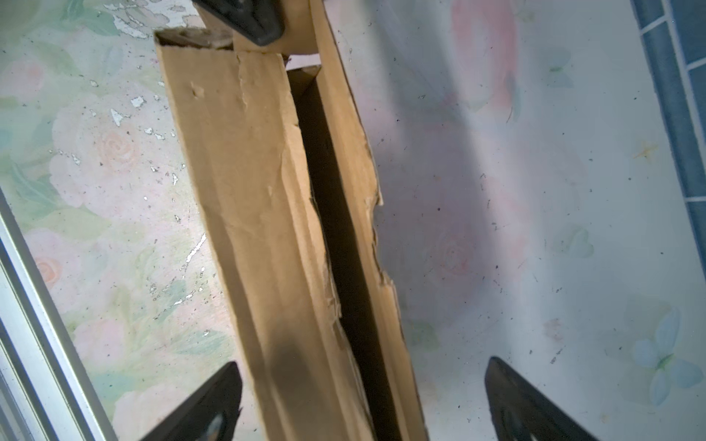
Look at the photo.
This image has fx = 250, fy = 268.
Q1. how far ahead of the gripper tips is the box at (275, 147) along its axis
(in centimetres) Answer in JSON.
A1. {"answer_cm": 5.4}

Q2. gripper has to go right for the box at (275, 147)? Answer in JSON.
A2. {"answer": false}

